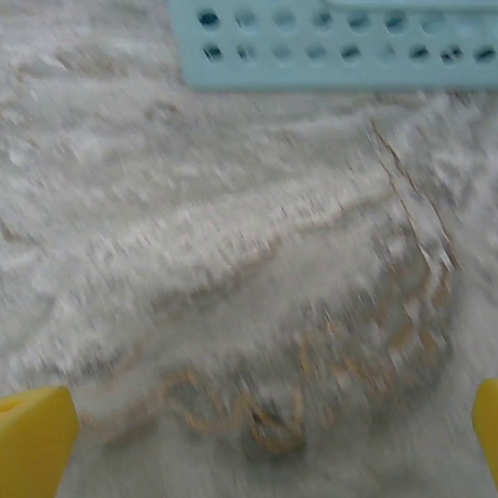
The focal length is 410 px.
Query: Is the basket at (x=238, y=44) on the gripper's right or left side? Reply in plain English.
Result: Aligning the TCP with the basket at (x=238, y=44) requires a shift to the left.
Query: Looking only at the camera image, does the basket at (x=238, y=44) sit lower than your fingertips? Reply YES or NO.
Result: NO.
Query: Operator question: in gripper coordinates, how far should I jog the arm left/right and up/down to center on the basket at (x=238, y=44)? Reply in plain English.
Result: The alignment correction needed for the basket at (x=238, y=44) in the tool frame is 1.4 cm to the left and 7.8 cm up.
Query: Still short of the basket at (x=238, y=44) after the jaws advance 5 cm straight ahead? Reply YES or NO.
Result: YES
